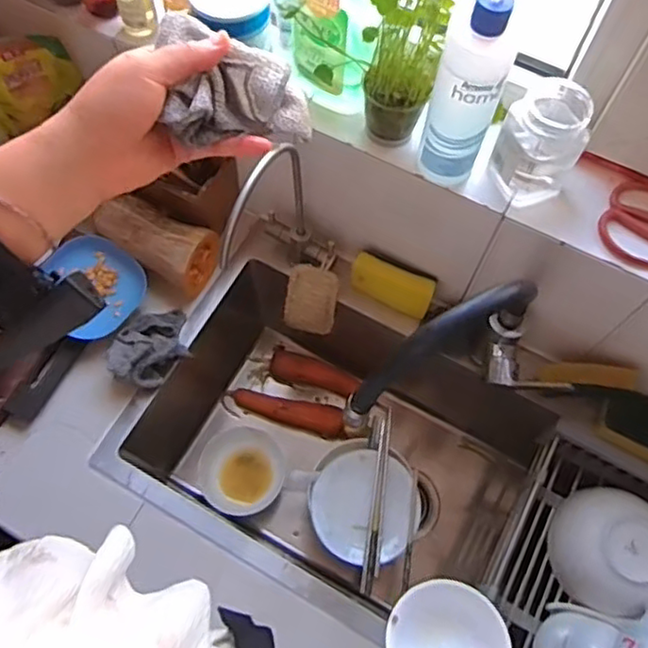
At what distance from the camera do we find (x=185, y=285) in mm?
857

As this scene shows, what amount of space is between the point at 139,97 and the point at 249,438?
0.74m

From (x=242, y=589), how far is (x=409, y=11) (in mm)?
668

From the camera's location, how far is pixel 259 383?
1120 mm

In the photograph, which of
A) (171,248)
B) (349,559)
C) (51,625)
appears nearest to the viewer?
(51,625)

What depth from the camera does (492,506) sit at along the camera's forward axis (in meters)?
1.18

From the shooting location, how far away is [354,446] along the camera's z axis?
98.4 centimetres

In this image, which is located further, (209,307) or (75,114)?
(209,307)

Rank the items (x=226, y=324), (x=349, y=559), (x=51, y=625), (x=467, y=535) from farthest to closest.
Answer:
(x=467, y=535)
(x=226, y=324)
(x=349, y=559)
(x=51, y=625)

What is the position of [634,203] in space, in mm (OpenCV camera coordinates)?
(330, -129, 679)

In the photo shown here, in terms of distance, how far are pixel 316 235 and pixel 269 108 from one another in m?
0.46

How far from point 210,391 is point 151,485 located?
0.28m

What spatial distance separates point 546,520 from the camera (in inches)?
34.31

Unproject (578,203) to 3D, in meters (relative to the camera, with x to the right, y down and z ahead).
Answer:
(0.268, -0.128, 0.672)

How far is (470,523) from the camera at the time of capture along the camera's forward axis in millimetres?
1195

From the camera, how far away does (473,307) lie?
0.53 metres

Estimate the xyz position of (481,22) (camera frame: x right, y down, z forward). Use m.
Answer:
(0.130, -0.249, 0.515)

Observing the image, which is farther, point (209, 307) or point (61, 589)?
point (209, 307)

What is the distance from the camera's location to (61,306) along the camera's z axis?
1.265 ft

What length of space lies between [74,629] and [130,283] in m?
0.59

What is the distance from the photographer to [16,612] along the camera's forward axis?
0.33 metres

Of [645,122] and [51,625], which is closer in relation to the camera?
[51,625]

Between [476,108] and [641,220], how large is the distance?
218 mm
